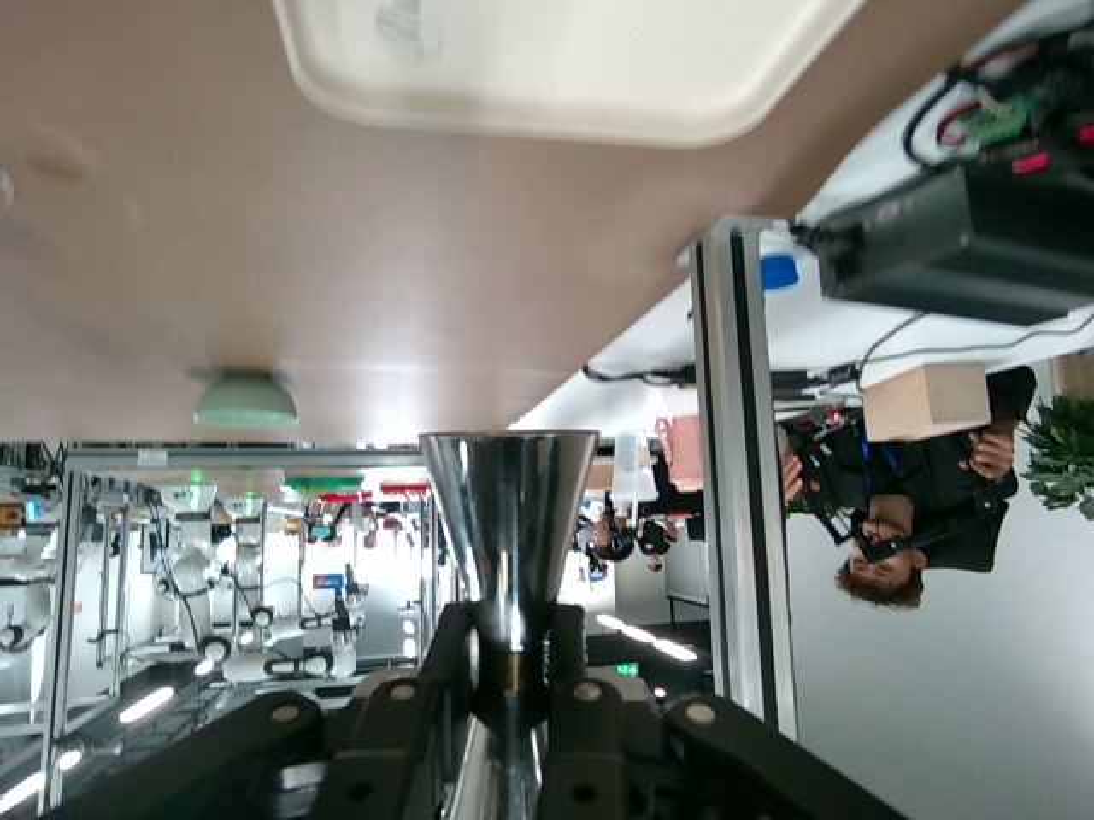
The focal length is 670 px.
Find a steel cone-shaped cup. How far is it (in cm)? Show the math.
Location: (506, 487)
Edges: (508, 434), (513, 651)
Apparent size = √((513 − 508)² + (651 − 434)²) = 217 px
Real size ≈ 4.7 cm
Distance from the camera = focal length × real size ÷ apparent size = 670 × 4.7 ÷ 217 = 14.5 cm
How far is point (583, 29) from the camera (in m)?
0.281
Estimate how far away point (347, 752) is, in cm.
9.4
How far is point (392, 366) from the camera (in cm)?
87.0
